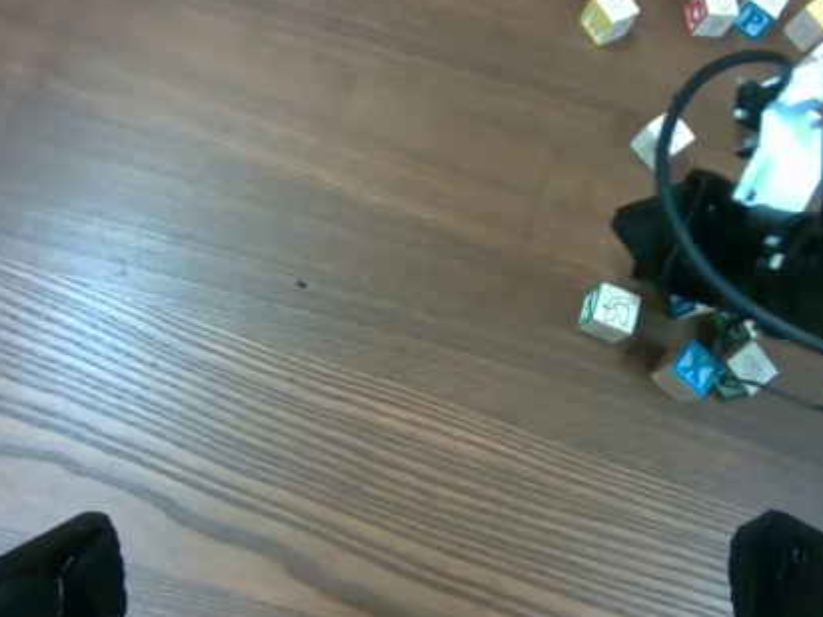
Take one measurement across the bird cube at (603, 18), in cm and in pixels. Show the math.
Actual size ~ 4.1 cm
Edge pixels: (586, 27), (634, 3)
Size in the image = sqrt((634 - 586)**2 + (27 - 3)**2) = 54 px
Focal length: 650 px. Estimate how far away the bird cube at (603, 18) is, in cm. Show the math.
Depth = focal length * actual size / size in the image = 650 * 4.1 / 54 = 49.4 cm
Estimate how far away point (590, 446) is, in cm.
45.0
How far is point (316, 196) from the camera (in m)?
0.46
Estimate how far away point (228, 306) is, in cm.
43.1
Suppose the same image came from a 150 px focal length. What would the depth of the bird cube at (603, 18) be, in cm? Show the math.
Depth = focal length * actual size / size in the image = 150 * 4.1 / 54 = 11.4 cm
